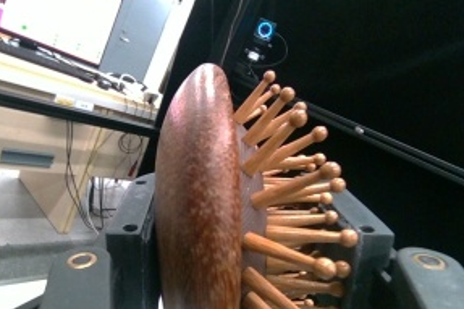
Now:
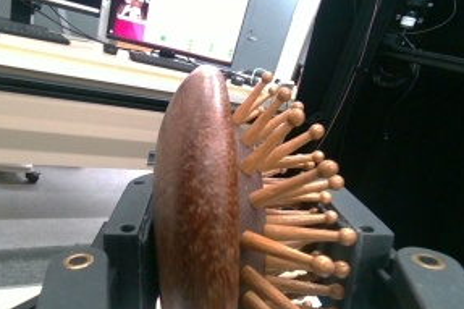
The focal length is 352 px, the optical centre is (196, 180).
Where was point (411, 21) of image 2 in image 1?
[255, 56]
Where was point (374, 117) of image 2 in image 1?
hidden
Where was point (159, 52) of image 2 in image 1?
[19, 41]
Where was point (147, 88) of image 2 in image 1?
[3, 80]
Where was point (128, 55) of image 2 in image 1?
out of view
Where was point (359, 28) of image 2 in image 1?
[215, 54]
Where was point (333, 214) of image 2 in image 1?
on the gripper
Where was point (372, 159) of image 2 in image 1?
hidden
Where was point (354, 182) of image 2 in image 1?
hidden
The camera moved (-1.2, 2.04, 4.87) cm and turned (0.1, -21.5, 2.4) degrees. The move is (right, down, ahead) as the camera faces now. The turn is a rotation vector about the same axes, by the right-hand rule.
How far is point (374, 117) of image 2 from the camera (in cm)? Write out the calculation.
Match in image 1: hidden, so can't triangulate
Estimated depth ≈ 131.9 cm
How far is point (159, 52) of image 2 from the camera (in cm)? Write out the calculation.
Match in image 1: (19, 41)
Lens distortion: small
Corrected for the turn = (19, 41) rotated by (-0.1, 21.5, -2.4) degrees = (159, 60)
Disparity in y = 60 - 52 = 8 px, too small to triangulate
Estimated depth ≈ 158.8 cm
